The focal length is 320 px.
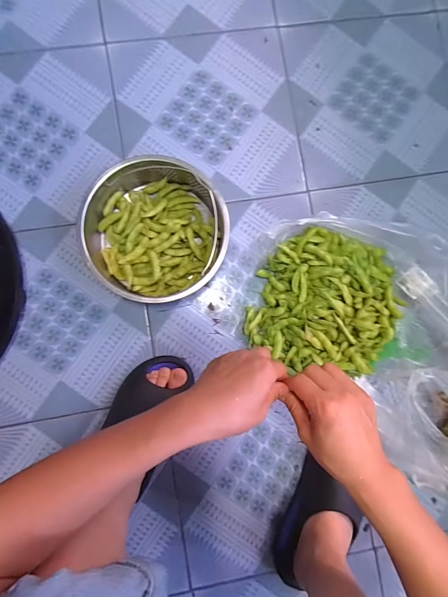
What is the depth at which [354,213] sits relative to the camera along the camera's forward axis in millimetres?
559

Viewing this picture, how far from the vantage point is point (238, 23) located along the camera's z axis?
567mm

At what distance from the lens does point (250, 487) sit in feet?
1.71

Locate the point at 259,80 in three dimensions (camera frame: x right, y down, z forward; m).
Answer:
(0.062, -0.383, 0.565)

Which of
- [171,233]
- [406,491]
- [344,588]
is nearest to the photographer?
[406,491]

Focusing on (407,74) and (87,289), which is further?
(407,74)

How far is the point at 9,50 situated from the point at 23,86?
59 mm

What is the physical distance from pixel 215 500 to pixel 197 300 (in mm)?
323

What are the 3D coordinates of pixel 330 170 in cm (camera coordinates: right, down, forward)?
(18.8, -22.5, 56.5)

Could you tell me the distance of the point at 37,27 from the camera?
54.1cm

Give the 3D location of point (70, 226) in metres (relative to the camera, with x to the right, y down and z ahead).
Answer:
(-0.252, -0.117, 0.527)

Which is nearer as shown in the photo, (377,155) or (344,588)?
(344,588)

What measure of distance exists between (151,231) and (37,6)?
1.440 feet

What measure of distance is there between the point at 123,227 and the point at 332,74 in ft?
1.50

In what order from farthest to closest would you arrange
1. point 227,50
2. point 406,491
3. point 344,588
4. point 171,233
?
point 227,50 > point 171,233 > point 344,588 > point 406,491

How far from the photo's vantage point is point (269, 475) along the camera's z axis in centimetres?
52.4

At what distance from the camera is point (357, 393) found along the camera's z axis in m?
0.32

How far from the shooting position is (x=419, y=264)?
512mm

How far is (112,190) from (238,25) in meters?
0.37

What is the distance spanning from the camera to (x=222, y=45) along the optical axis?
1.845 feet

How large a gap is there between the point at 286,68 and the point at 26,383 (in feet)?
2.26

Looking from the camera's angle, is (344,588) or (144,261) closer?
(344,588)

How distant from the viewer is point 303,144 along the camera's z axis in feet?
1.84
